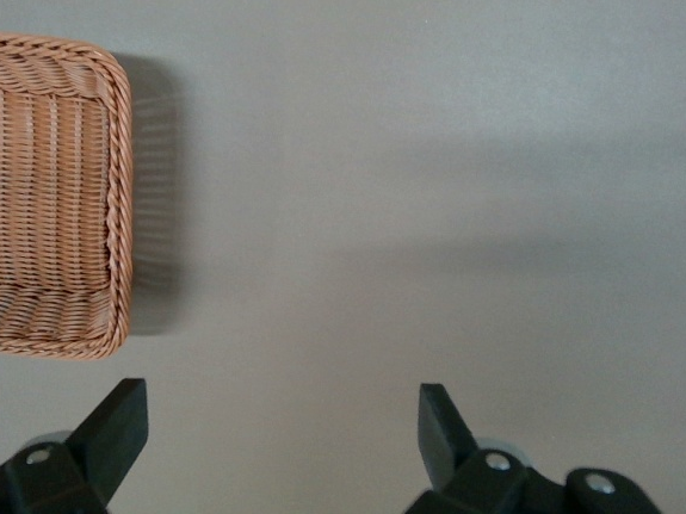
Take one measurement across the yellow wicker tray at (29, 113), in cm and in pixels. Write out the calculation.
True size ≈ 24.7 cm
Edges: (29, 36), (29, 354)
Size in pixels = 354 − 36 = 318 px
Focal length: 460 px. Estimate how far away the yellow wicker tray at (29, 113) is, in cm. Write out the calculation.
Depth = focal length × true size / size in pixels = 460 × 24.7 / 318 = 35.7 cm
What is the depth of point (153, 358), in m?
0.44
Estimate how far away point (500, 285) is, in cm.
43.2
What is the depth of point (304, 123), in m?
0.40
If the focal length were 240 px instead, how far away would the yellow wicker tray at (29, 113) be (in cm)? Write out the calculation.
Depth = focal length × true size / size in pixels = 240 × 24.7 / 318 = 18.6 cm
